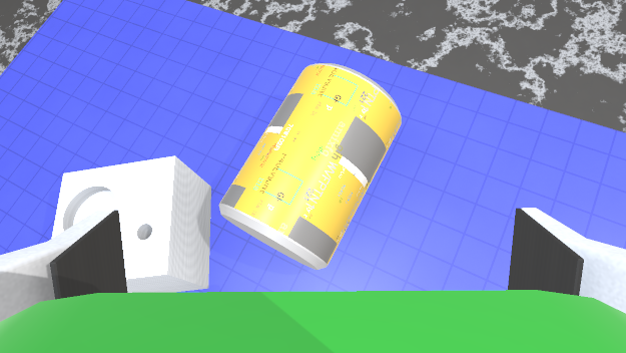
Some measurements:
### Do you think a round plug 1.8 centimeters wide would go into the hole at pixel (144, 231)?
No.

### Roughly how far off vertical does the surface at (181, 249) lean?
0°.

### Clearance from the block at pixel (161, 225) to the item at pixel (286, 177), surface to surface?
2.5 centimeters.

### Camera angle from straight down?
24°.

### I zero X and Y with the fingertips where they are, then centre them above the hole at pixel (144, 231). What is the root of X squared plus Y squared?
13.7 centimeters.

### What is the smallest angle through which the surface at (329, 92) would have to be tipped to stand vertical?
90°.

